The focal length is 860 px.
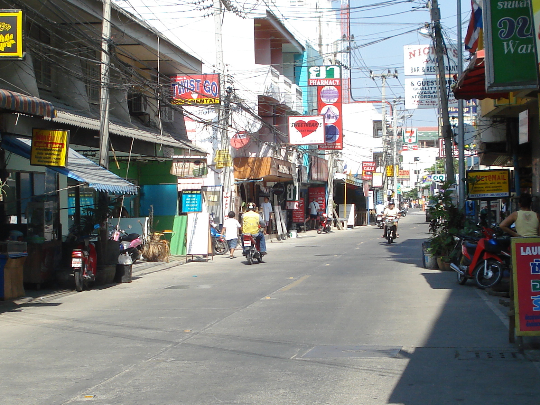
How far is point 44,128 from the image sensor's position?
746 inches

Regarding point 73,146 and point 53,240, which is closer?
point 53,240

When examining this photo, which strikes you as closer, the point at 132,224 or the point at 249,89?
the point at 132,224

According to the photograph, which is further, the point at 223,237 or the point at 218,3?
the point at 218,3

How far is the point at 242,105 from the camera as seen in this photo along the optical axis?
3527cm

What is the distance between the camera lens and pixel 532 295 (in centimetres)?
990

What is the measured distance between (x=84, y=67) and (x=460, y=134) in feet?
37.7

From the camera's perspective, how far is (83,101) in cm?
2560

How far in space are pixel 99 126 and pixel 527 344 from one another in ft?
48.8

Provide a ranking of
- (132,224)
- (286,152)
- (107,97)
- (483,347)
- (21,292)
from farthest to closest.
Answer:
(286,152)
(132,224)
(107,97)
(21,292)
(483,347)

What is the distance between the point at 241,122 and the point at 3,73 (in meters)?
21.5

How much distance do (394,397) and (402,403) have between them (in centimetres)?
24

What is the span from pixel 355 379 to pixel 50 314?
7660 millimetres

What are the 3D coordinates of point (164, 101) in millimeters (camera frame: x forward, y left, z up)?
(31259, 3820, 3660)

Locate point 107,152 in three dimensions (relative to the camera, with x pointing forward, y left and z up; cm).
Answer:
(2133, 404, 124)

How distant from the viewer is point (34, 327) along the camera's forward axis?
1345cm

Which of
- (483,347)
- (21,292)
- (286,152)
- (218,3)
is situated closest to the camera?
(483,347)

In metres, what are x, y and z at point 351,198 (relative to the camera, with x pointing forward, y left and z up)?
(76.42, -7.21, 0.35)

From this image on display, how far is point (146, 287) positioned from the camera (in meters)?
20.0

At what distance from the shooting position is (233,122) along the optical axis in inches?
1559

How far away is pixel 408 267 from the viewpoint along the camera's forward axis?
23871 mm

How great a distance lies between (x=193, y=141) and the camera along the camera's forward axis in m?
37.2

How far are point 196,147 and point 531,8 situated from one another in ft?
98.2
